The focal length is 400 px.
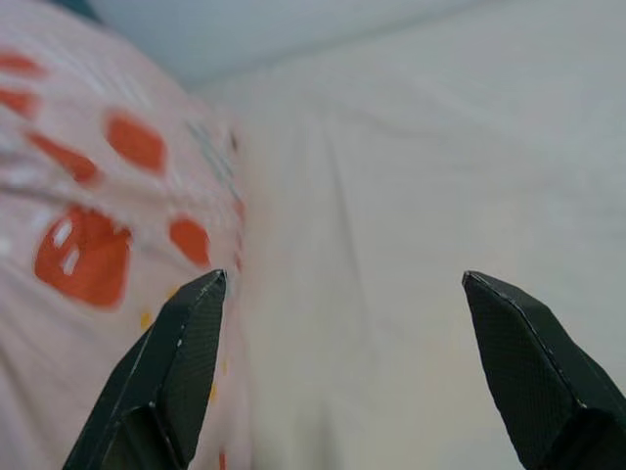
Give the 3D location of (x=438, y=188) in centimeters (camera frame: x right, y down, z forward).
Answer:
(15.0, -5.0, 47.1)

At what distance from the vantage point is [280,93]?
793 millimetres

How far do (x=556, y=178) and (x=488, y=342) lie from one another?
40.3cm

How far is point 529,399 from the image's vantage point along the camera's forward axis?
8.0cm

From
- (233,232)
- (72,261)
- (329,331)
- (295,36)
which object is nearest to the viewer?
(72,261)

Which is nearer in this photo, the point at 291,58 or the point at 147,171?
the point at 147,171

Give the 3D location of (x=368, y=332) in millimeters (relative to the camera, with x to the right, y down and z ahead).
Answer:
(51, 94, 365)

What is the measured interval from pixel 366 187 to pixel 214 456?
0.340 meters

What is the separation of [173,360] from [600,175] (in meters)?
0.476

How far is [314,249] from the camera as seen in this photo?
46.0cm

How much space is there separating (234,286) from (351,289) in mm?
128

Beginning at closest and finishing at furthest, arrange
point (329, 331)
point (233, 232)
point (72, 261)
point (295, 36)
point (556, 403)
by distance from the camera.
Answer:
1. point (556, 403)
2. point (72, 261)
3. point (329, 331)
4. point (233, 232)
5. point (295, 36)

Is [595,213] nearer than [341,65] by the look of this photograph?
Yes

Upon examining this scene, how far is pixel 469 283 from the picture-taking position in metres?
0.112

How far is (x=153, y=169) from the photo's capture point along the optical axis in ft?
1.283

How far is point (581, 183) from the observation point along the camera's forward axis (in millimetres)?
412

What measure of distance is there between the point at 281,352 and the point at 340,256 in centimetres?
12.5

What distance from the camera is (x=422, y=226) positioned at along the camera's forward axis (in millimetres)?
438

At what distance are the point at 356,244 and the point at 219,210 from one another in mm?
168

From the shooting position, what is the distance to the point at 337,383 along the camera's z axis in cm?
34.1

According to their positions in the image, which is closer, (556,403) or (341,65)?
(556,403)

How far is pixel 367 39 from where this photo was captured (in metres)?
0.819

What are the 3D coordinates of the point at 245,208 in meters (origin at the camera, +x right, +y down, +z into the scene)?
(-0.091, -0.030, 0.535)
